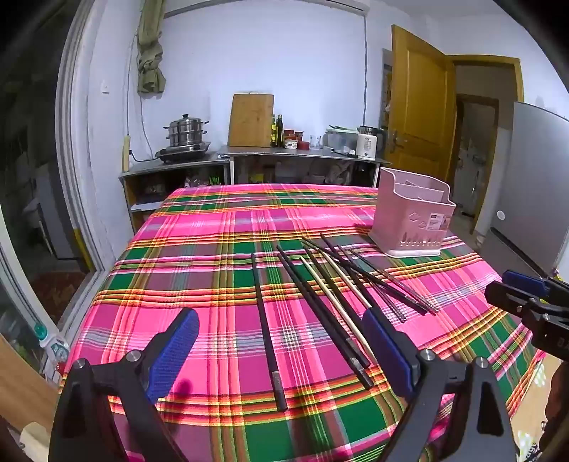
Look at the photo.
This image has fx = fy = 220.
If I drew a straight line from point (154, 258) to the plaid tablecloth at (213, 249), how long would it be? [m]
~0.104 meters
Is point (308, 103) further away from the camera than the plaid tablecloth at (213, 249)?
Yes
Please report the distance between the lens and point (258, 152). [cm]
125.4 centimeters from the camera.
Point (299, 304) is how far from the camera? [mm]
259 millimeters, roughly.
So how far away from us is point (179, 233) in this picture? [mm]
386 millimeters, roughly.
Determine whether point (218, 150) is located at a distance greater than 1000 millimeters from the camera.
Yes
